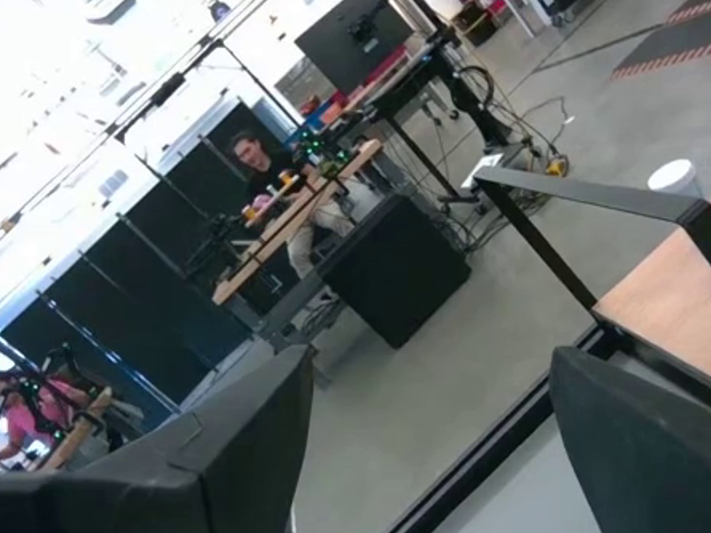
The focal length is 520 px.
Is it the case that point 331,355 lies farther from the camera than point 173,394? No
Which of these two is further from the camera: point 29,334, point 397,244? point 29,334
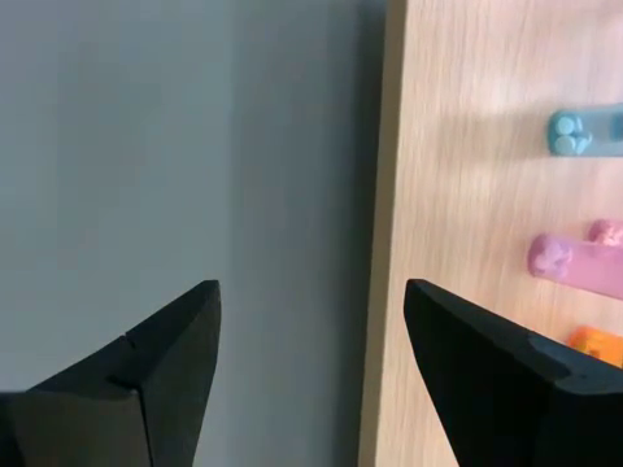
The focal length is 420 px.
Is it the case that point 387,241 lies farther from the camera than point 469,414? Yes
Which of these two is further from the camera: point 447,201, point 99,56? point 447,201
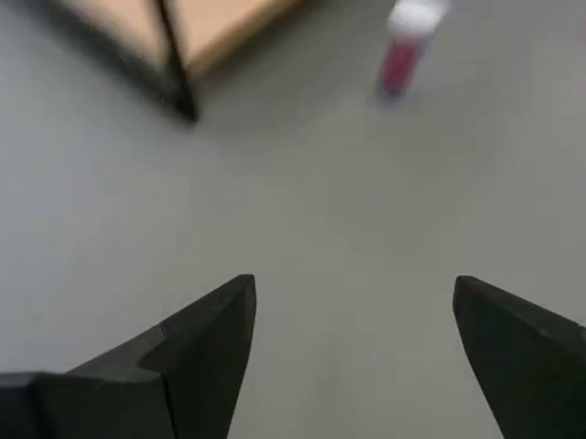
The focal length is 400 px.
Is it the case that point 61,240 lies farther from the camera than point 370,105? No
